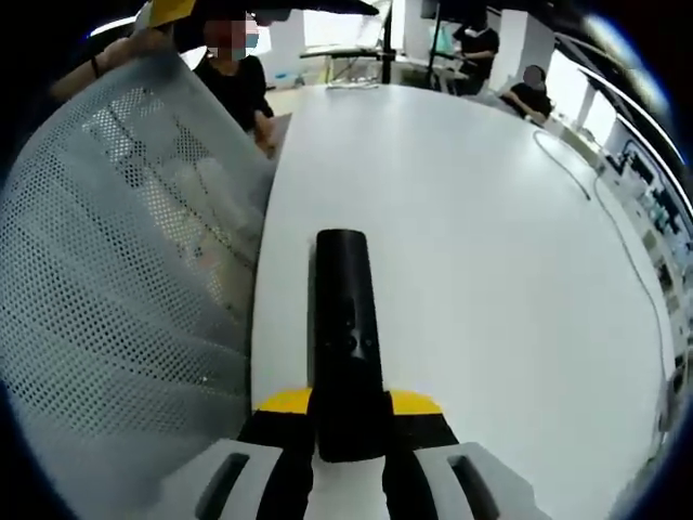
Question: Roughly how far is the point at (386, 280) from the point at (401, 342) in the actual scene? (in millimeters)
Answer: 47 mm

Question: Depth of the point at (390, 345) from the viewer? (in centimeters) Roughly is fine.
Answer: 14 cm

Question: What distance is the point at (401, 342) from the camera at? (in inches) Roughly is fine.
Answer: 6 in

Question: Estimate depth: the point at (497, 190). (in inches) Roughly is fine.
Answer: 9 in

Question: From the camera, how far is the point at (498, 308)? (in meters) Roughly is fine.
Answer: 0.15 m

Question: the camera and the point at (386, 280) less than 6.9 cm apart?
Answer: No

